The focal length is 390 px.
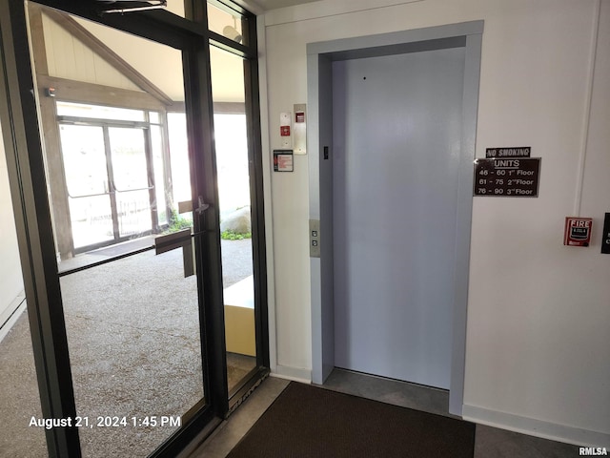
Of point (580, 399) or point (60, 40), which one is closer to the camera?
point (60, 40)

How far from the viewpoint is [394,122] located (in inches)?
97.3

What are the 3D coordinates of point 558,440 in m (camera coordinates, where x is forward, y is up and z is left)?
(2.15, -1.16, -1.39)

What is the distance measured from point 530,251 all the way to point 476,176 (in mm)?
487

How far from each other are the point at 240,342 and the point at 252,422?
597 millimetres

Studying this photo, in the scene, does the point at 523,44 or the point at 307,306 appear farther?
the point at 307,306

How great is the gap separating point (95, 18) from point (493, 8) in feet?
6.10

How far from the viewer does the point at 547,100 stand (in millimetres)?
1955

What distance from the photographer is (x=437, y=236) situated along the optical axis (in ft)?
8.12

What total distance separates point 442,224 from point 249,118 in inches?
55.9

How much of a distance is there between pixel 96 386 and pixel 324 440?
122cm

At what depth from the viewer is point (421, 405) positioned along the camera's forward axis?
2461 mm

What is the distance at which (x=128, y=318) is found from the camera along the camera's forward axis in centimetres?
197

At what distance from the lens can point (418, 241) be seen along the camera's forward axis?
2.53 m

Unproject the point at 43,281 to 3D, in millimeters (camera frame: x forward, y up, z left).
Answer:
(1365, -181, 914)

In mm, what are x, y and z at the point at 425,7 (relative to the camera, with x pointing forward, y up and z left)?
(2105, 1193, -649)

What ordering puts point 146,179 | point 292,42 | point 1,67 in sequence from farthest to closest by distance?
point 292,42 → point 146,179 → point 1,67

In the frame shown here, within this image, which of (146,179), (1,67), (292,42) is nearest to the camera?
(1,67)

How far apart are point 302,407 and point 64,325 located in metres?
1.54

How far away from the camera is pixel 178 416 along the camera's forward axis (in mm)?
2150

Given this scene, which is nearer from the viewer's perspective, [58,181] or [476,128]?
[58,181]

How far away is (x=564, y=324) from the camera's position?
2068mm

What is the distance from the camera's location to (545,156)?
6.53 ft
